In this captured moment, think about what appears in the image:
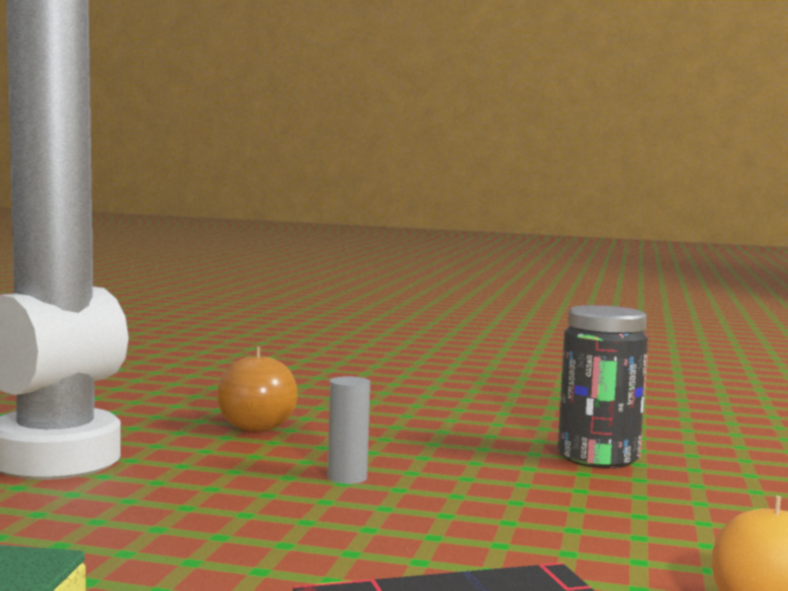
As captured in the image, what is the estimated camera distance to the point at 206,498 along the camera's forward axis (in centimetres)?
76.5

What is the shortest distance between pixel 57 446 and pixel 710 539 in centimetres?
48.9

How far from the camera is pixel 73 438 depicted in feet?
2.614

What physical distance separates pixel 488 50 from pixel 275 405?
9.728 feet

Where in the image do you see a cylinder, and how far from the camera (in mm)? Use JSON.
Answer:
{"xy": [348, 429], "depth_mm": 807}

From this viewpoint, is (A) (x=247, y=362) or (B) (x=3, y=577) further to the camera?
(A) (x=247, y=362)

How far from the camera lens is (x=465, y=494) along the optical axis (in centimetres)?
79.5

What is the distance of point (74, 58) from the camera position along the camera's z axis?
0.786m

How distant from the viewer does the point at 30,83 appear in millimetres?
776

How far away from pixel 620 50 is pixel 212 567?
10.653 feet

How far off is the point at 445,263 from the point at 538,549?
6.210 ft

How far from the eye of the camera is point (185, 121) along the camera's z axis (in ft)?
13.101

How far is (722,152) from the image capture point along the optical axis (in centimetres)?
354.8

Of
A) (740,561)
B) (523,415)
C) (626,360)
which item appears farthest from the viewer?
(523,415)

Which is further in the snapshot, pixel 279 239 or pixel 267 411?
pixel 279 239

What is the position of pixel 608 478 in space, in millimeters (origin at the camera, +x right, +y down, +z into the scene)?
(177, 151, 850)

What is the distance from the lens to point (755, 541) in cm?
57.1

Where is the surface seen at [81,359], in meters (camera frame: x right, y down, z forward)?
(-0.246, 0.050, 0.807)
